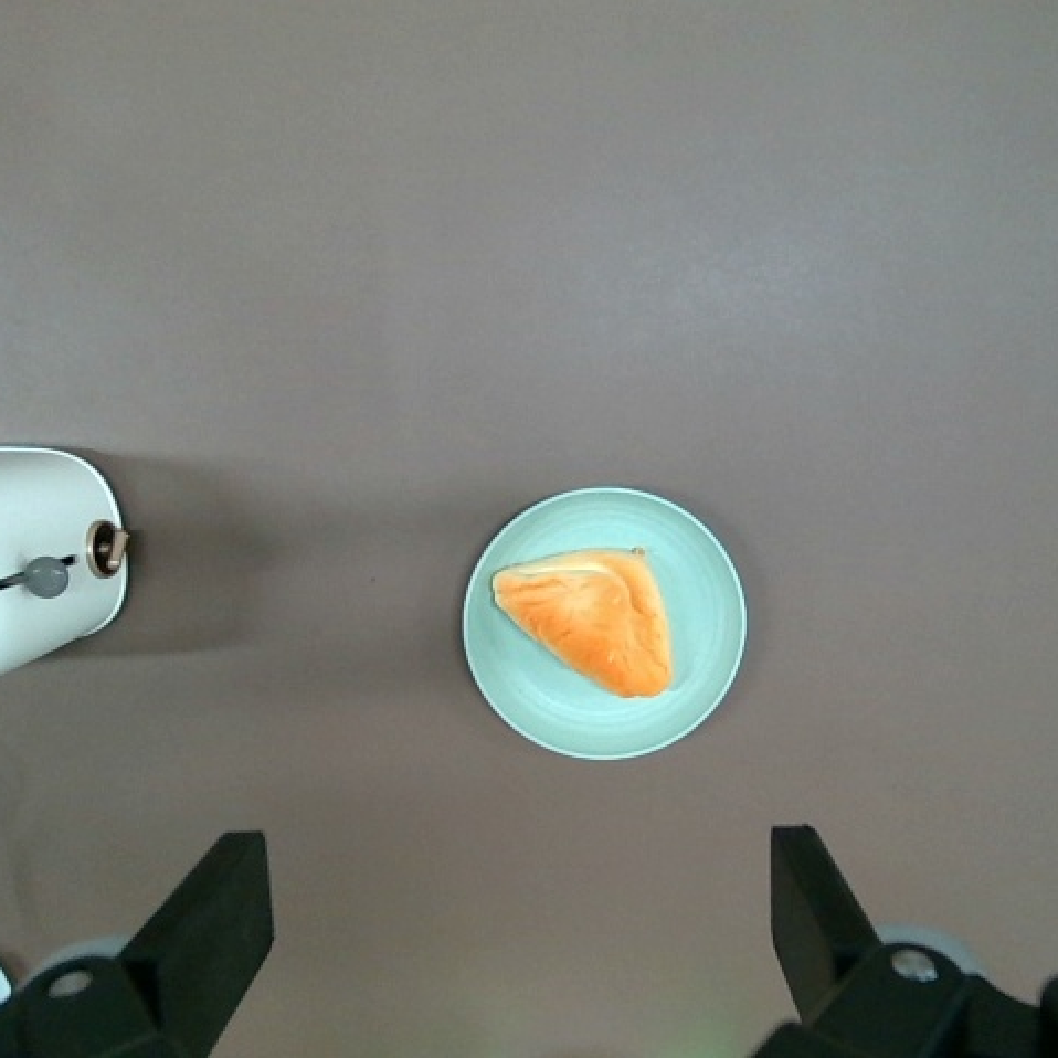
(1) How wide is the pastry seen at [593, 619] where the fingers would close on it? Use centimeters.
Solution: about 10.4 cm
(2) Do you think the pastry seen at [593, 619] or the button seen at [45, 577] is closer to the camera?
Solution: the button
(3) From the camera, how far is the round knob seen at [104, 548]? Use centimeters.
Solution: about 56.8 cm
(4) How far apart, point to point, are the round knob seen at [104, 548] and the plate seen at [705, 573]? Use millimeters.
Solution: about 410 mm
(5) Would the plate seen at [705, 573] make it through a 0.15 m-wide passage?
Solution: no
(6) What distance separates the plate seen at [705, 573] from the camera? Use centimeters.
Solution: about 60.5 cm
